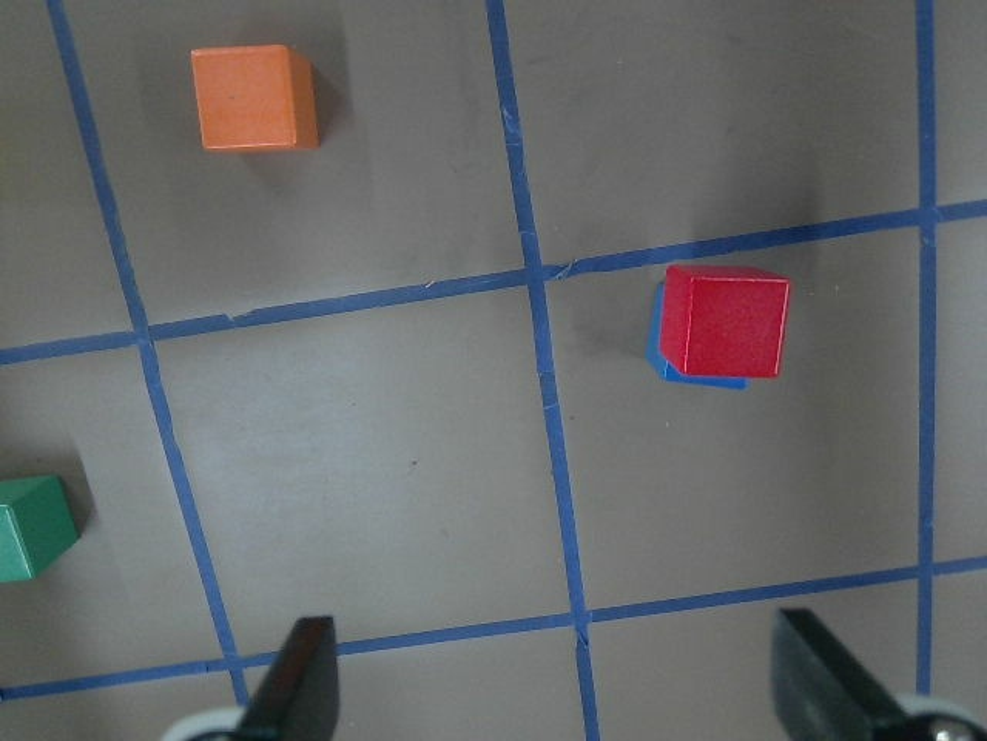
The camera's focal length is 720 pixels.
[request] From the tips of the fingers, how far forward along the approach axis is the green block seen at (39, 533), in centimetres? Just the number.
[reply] 27.3
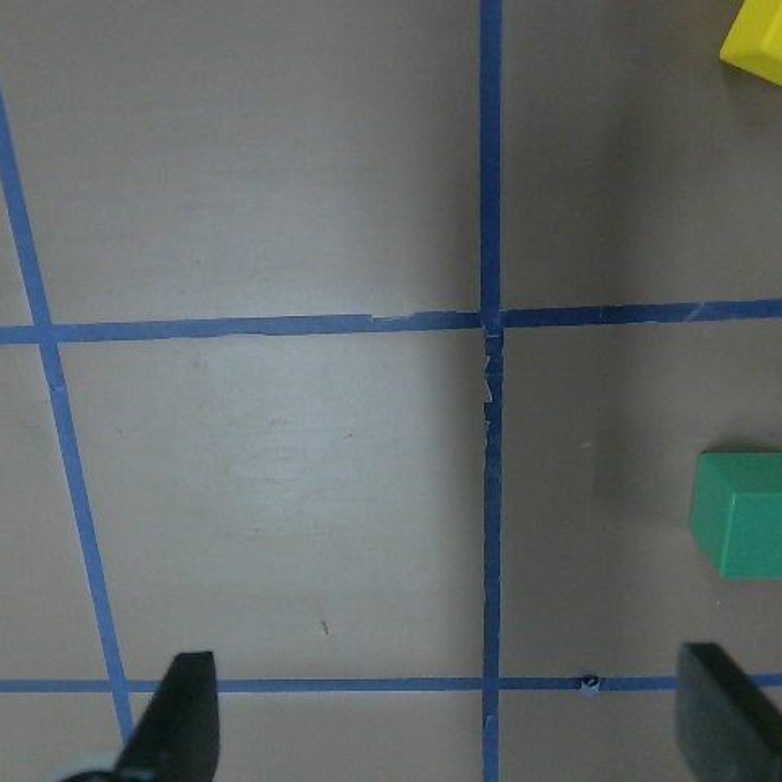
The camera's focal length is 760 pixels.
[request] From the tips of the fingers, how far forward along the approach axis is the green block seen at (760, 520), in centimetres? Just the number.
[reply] 21.3
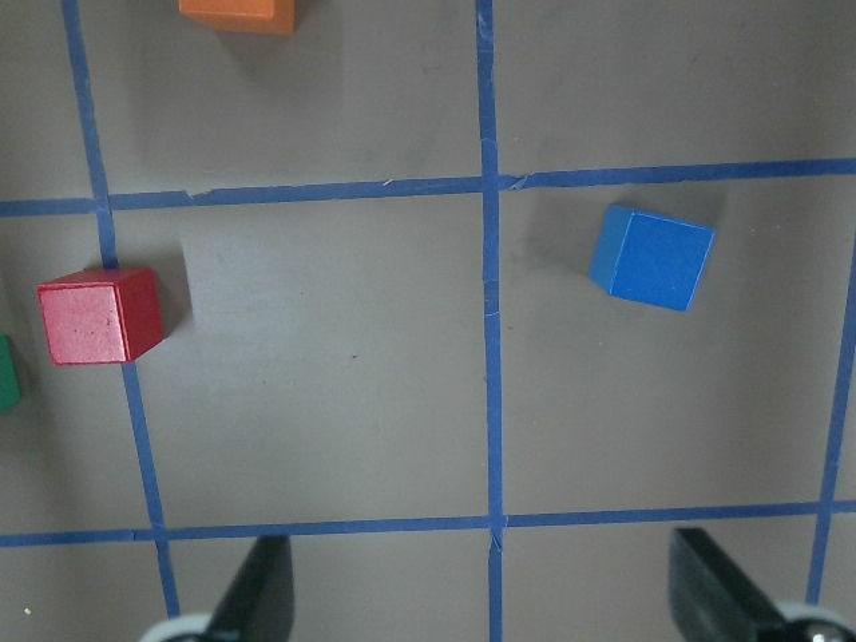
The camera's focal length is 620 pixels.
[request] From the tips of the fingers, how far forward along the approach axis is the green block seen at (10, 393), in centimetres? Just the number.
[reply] 25.5
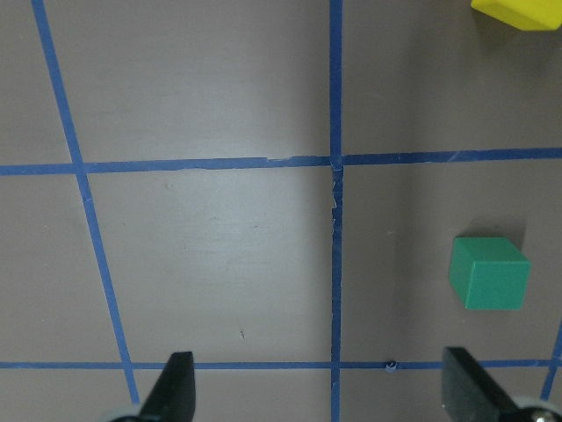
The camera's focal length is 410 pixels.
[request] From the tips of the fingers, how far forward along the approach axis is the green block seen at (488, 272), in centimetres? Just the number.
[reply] 19.1
